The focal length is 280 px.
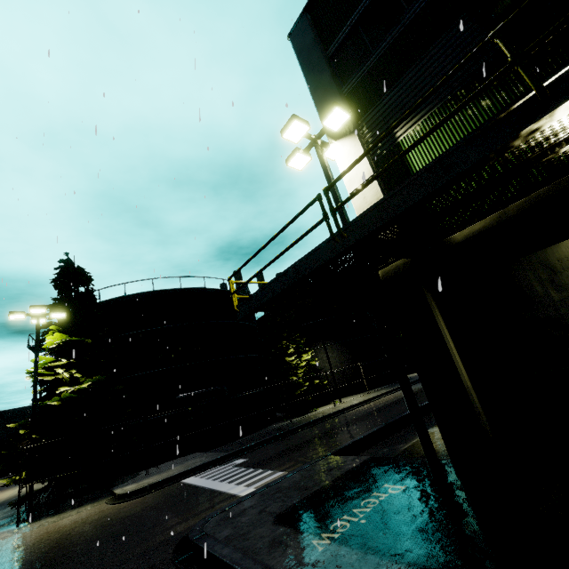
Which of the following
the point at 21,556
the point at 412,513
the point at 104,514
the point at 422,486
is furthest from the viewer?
the point at 104,514

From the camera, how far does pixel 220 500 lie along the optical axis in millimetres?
9344

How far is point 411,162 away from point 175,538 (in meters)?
11.5

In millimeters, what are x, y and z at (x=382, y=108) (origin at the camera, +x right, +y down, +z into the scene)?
(2746, -4933, 7953)

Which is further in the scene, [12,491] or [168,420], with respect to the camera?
[12,491]

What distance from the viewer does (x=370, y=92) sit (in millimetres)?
8273

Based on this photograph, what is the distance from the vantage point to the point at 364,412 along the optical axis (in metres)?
19.4

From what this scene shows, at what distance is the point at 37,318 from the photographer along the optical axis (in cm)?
1611

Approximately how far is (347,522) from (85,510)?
43.9 ft

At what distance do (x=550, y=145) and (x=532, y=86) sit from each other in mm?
1684

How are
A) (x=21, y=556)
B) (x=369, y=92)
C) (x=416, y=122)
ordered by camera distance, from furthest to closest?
(x=21, y=556), (x=369, y=92), (x=416, y=122)

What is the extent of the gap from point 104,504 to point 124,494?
3.55ft

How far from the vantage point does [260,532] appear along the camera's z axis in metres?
5.98

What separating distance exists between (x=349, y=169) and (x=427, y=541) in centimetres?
603

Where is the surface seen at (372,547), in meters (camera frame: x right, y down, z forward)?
(1.40, 4.20, 4.55)

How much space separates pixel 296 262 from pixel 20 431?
20340 millimetres

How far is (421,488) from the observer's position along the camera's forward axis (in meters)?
6.05

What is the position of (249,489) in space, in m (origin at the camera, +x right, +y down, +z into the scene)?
(-1.20, 7.01, 9.73)

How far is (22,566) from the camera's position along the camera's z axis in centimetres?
816

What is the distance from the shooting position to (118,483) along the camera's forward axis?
15.4 m

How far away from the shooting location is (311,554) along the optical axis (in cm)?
477

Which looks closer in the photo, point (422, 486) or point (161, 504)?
point (422, 486)

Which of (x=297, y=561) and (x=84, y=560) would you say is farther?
(x=84, y=560)
